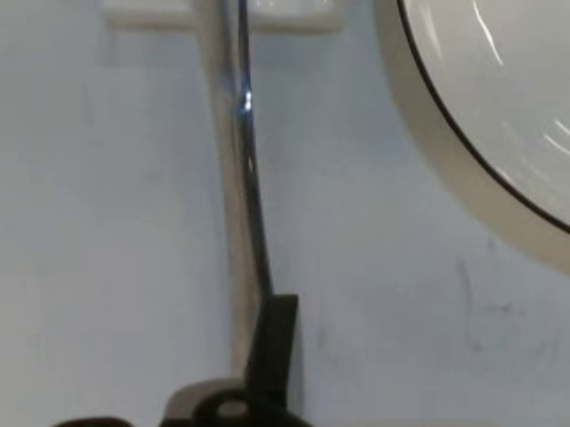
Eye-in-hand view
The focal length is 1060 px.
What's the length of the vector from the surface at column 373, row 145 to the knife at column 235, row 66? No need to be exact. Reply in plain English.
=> Straight line: 5 cm.
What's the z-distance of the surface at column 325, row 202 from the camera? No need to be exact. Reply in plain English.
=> Maybe 32 cm.
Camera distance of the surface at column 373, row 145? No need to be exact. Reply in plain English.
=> Approximately 32 cm.
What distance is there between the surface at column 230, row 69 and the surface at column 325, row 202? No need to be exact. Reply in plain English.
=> About 5 cm, straight-line.
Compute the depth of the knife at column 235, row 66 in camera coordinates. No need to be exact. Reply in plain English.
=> Roughly 33 cm.
